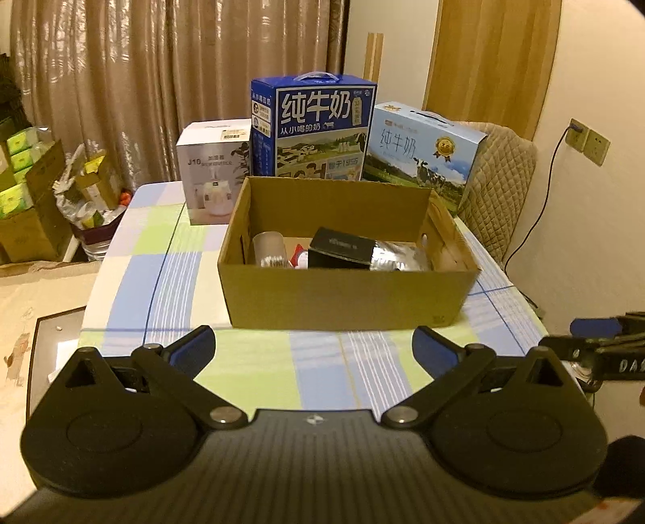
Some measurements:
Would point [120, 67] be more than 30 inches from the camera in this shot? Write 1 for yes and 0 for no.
1

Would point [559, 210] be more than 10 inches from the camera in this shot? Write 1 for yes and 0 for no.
1

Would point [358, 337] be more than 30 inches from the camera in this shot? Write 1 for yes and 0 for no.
0

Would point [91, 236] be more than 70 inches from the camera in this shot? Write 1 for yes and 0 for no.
0

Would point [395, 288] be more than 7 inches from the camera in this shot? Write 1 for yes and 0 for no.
1

